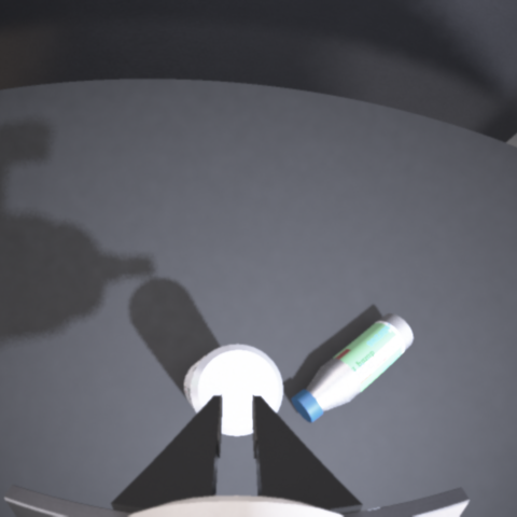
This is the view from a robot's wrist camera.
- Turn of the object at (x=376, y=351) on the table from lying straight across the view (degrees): 34
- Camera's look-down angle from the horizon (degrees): 65
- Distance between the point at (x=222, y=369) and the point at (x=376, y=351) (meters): 0.18
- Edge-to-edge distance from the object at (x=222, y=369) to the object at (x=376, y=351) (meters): 0.05
